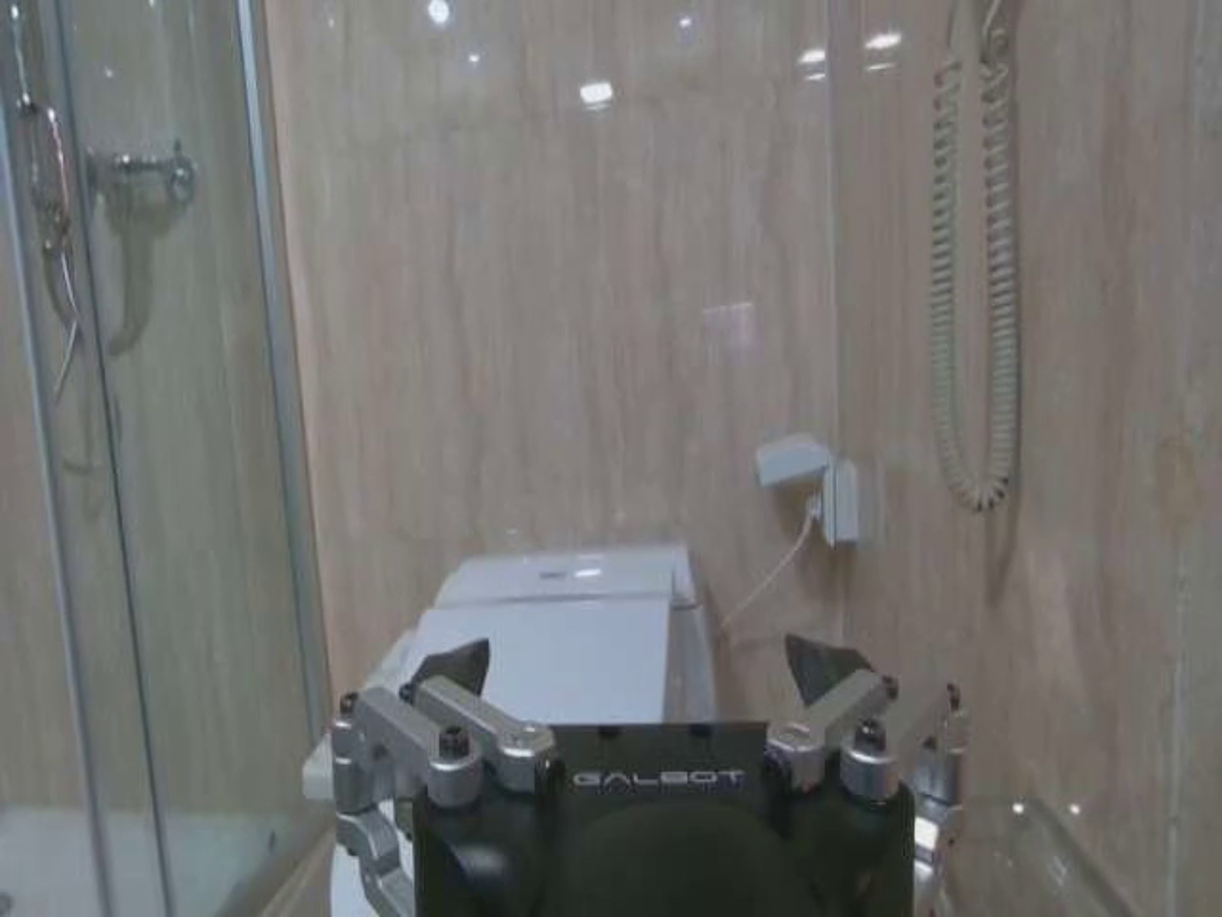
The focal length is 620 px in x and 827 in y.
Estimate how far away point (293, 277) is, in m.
1.26
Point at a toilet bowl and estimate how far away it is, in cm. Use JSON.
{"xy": [600, 639], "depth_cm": 84.2}
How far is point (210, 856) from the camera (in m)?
1.07
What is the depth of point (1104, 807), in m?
0.37
